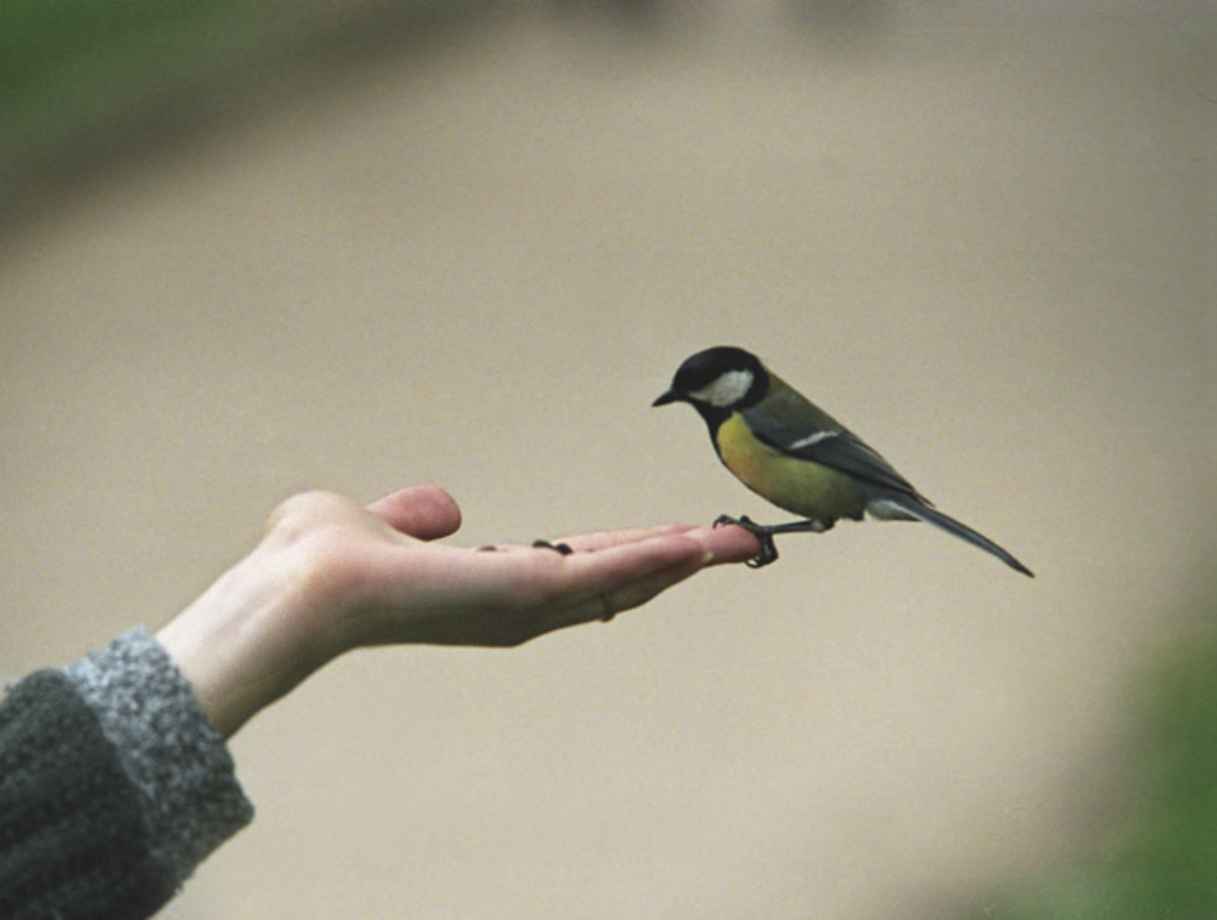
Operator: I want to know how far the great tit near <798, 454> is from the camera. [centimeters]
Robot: Roughly 63.7 centimeters.
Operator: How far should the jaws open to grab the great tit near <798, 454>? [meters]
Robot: Just about 0.054 meters.
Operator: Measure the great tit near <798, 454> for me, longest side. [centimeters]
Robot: I'd say 13.2 centimeters.
